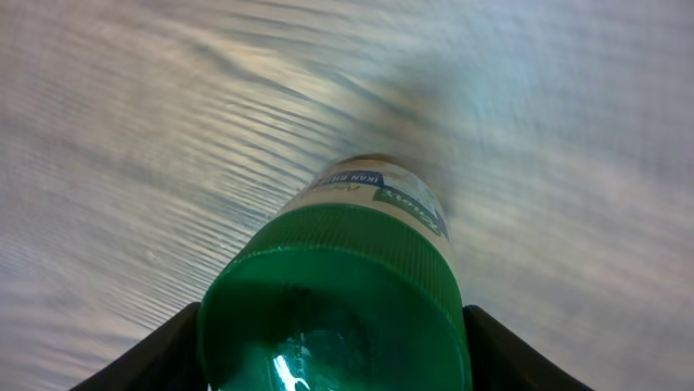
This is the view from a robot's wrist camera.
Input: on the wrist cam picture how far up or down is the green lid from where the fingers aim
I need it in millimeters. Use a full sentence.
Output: The up/down move of the end effector in its own frame that lines it up with the green lid is 22 millimeters up.
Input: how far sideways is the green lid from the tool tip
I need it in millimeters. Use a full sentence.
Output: The off-center distance of the green lid from the gripper centerline is 2 millimeters to the left.
